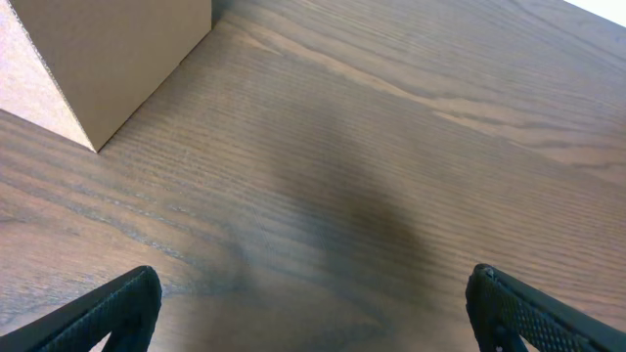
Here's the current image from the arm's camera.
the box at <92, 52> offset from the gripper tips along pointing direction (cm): 8.9
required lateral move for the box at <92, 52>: left
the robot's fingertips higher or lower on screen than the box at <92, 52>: lower
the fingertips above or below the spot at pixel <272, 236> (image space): below
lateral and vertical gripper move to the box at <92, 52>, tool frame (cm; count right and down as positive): (-10.5, -6.2)
